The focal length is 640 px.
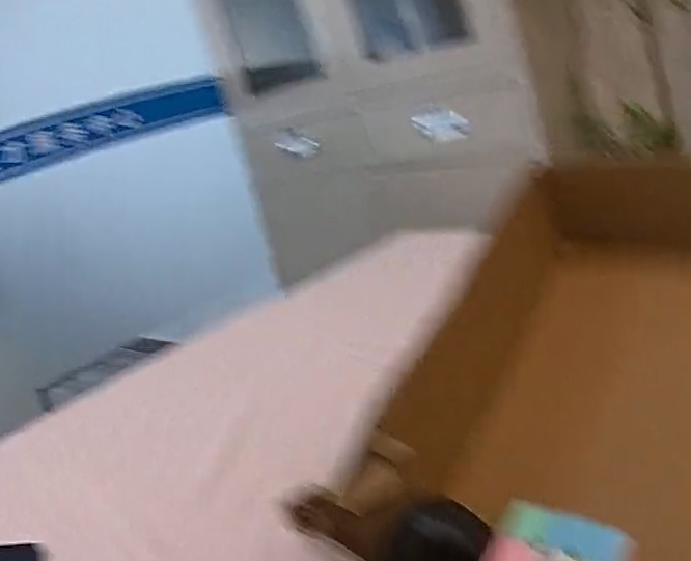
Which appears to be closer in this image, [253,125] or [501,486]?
[501,486]

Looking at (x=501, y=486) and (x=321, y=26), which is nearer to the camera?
(x=501, y=486)

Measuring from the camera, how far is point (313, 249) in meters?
1.522

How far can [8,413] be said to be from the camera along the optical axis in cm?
119.2

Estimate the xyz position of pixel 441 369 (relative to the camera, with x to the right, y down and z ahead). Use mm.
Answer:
(53, 46, 346)

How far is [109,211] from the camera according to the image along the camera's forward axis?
134.7cm

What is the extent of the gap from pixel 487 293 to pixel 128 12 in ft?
4.250

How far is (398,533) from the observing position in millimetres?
268

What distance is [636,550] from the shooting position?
268mm

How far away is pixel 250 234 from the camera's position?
1623 mm

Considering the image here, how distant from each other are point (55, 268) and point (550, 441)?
1178 mm

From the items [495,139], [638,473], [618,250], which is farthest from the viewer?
[495,139]

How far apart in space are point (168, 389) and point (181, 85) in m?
1.024

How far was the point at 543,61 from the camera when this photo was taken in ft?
3.471

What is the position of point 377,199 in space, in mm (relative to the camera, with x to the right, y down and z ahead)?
(70, -169, 1335)

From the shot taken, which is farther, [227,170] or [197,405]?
[227,170]

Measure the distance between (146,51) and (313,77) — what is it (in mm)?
407

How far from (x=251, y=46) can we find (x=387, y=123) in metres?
0.402

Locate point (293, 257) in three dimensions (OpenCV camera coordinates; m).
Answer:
(-0.127, -0.056, 1.576)

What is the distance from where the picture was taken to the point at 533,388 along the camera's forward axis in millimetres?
377

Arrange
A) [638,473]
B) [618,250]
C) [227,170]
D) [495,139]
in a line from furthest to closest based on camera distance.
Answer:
1. [227,170]
2. [495,139]
3. [618,250]
4. [638,473]

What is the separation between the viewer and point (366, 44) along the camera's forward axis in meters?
1.210

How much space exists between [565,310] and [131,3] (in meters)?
1.318
